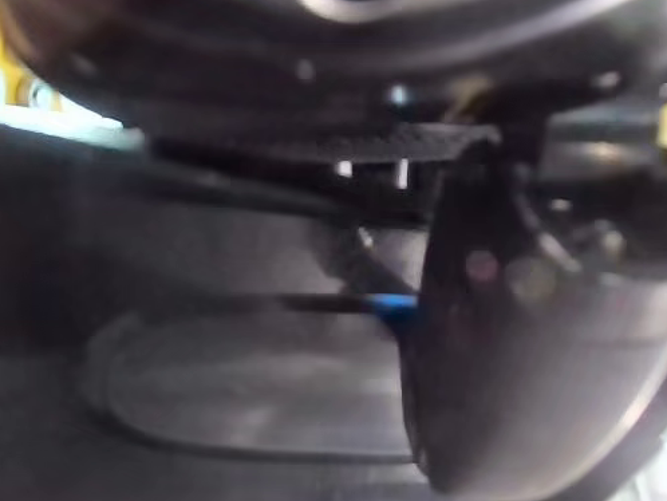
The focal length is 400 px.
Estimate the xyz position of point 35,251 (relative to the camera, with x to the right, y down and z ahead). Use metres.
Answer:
(-0.051, 0.000, 0.068)

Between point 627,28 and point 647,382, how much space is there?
37mm

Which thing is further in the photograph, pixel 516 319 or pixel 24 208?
pixel 24 208

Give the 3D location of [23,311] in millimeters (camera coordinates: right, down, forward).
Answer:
(-53, 10, 68)

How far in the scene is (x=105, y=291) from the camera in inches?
2.79

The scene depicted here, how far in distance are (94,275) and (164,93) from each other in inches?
1.51

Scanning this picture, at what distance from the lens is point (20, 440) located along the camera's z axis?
66 mm

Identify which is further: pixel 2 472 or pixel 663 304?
pixel 2 472

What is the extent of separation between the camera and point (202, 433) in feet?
0.236

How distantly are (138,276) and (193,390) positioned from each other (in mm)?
23

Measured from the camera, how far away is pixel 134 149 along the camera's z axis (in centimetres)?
7.0

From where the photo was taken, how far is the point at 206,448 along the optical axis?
7.4cm

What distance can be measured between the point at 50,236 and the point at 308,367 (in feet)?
0.166

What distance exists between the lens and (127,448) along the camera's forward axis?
7.1cm

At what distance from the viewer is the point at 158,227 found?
0.072 meters

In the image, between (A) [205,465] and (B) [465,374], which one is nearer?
(B) [465,374]

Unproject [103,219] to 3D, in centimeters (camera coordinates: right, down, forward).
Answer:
(-4.0, -0.6, 7.0)

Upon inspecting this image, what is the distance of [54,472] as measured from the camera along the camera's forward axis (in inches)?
2.64

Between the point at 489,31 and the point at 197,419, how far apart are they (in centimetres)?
7.3

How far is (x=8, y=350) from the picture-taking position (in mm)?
67
